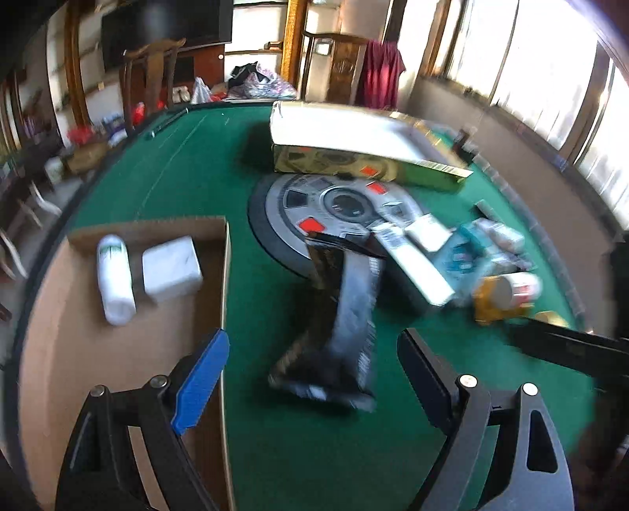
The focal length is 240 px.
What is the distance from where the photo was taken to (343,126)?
1.420 feet

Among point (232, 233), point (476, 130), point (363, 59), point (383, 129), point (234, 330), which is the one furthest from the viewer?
point (476, 130)

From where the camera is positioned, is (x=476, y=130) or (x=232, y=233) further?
(x=476, y=130)

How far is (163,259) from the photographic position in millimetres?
172

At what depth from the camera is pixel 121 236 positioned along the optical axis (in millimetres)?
178

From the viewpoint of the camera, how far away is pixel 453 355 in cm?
17.9

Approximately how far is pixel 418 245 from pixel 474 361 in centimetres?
12.6

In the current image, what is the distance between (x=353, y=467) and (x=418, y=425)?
0.059 metres

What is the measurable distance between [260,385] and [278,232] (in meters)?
0.146

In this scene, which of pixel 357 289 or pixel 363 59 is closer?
pixel 357 289

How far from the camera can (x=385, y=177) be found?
32.0 centimetres

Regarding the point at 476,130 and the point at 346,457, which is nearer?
the point at 346,457

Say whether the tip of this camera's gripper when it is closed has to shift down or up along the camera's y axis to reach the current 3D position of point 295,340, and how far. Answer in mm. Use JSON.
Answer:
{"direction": "down", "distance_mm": 23}

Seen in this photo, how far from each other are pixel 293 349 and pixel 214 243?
117 millimetres

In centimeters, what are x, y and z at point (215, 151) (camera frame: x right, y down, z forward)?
(-15.5, -17.7, 32.8)

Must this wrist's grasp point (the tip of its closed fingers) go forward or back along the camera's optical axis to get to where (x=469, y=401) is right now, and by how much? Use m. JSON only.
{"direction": "back", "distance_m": 0.076}

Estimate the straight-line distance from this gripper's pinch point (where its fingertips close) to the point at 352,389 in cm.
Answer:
5.3

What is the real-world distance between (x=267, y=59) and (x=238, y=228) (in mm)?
2074

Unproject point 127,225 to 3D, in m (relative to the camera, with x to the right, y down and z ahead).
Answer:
(-0.172, -0.037, 0.173)

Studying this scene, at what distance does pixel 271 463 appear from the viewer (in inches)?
4.68

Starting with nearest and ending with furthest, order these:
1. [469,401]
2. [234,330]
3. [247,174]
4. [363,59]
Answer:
[469,401]
[234,330]
[247,174]
[363,59]

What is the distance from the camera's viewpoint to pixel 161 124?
38.9 cm

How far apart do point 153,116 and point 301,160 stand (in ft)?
1.585

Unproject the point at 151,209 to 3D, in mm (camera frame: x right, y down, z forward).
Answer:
(-197, -67, 240)

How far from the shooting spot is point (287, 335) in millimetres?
178

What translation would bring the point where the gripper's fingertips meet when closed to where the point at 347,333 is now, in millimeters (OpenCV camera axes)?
(22, 9, 20)

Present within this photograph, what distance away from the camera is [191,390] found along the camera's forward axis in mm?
68
